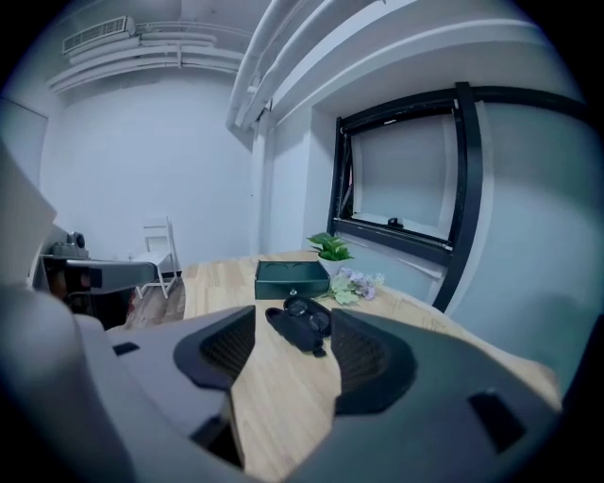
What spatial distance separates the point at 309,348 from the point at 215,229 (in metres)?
1.799

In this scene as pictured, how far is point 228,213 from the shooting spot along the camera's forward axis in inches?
67.02

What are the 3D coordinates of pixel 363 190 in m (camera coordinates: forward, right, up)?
(1.083, 0.556, 0.416)

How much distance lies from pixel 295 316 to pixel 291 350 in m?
0.091

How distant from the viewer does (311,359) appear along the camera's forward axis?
252mm

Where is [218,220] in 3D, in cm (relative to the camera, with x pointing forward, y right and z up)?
(166.3, -98.3, 25.1)

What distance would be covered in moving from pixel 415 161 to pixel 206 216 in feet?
6.836

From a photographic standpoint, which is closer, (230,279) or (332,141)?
(230,279)

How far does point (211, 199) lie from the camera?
1562 millimetres

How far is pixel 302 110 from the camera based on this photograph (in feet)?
3.080

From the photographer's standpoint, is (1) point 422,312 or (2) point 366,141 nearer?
(1) point 422,312

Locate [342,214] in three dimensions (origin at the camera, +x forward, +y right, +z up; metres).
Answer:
(1.171, 0.387, 0.218)

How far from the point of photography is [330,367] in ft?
0.765

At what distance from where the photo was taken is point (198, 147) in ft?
4.329

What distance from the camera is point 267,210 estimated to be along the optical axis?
165.2cm

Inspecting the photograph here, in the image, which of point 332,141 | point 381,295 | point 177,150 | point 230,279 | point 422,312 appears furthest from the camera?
point 177,150

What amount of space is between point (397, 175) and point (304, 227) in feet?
2.554

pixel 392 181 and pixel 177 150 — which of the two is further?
pixel 177 150

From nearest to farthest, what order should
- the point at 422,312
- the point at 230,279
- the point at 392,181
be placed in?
the point at 422,312
the point at 230,279
the point at 392,181

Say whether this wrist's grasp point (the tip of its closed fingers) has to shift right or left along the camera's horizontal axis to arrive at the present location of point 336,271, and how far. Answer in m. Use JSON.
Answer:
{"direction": "right", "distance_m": 0.157}

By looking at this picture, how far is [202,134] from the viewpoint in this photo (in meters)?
1.291

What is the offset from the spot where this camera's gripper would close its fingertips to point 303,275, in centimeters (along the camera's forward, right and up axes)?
(36.3, 3.0, -6.7)

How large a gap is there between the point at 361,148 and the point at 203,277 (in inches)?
54.24

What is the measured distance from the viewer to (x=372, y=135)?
2.904 feet

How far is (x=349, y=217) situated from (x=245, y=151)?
4.920 feet

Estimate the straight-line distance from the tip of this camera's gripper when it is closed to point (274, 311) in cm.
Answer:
30.1

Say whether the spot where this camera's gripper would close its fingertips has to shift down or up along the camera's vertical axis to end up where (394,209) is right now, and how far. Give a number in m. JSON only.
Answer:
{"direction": "up", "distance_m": 0.271}
